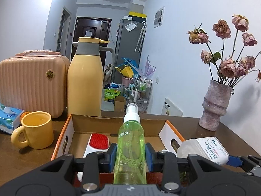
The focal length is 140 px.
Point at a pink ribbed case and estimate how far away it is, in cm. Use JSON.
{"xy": [31, 82], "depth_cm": 39.3}
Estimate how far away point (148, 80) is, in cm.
208.6
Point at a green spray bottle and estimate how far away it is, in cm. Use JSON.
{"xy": [130, 146], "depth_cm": 13.5}
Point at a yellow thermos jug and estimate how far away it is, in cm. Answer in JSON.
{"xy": [86, 80], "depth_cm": 45.1}
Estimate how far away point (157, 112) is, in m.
1.853
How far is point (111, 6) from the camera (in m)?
3.555
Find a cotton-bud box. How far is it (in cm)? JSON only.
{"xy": [204, 149], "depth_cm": 18.9}
